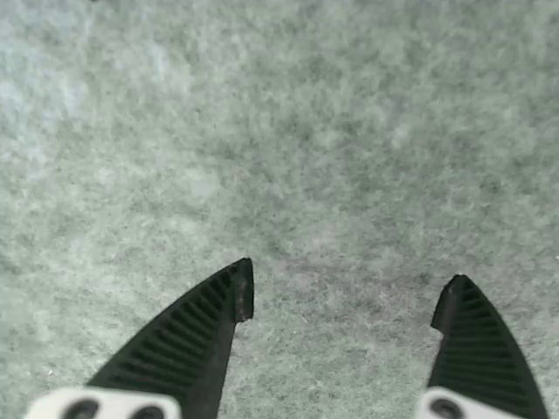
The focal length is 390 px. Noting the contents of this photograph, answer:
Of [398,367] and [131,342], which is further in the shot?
[398,367]

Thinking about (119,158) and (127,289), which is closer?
(119,158)

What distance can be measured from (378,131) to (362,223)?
29 mm

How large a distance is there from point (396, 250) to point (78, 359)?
124mm

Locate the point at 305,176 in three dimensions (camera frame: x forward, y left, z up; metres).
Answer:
(0.113, -0.005, 0.010)

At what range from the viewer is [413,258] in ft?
0.411

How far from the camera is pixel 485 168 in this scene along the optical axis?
4.38 inches

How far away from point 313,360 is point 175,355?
0.074 meters

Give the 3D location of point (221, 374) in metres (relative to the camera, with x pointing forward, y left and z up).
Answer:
(0.095, 0.016, -0.040)

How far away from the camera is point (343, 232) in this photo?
12.1cm

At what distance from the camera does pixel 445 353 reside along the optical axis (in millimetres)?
92

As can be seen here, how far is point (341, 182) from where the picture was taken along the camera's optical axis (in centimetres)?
11.4

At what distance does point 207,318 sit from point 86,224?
0.054m

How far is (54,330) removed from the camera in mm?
142

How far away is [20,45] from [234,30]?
0.179 ft

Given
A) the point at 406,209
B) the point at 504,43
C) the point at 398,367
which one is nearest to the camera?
the point at 504,43

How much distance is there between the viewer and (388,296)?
0.132 meters

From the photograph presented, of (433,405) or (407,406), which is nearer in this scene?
(433,405)

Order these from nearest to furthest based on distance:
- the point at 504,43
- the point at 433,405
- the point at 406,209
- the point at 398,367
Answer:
the point at 433,405, the point at 504,43, the point at 406,209, the point at 398,367

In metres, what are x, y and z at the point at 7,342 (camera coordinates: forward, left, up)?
(0.146, 0.104, -0.049)

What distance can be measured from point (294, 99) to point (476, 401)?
0.080 meters

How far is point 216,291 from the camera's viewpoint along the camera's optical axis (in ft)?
0.353

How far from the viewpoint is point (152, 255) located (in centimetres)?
12.7
